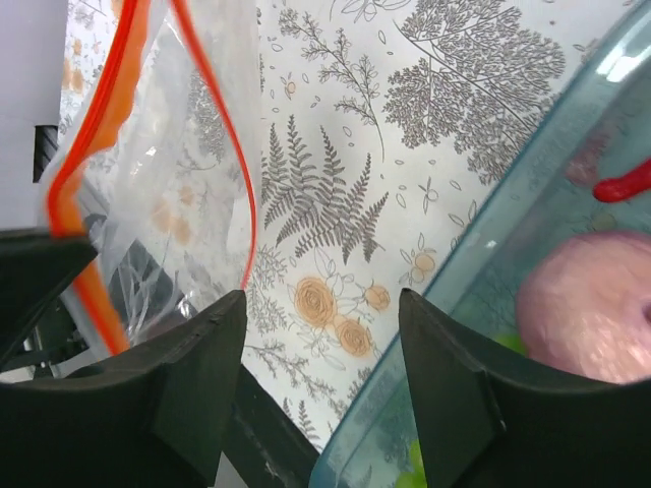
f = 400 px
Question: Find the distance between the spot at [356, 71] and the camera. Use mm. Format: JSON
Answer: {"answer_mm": 253}

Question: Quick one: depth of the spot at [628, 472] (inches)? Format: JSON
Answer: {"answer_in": 1.6}

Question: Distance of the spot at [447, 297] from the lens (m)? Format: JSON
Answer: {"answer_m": 0.160}

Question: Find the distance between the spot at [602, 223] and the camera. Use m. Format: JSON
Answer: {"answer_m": 0.188}

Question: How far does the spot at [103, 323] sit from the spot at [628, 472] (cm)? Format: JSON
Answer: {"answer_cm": 21.9}

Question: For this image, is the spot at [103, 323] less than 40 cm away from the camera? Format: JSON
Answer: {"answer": true}

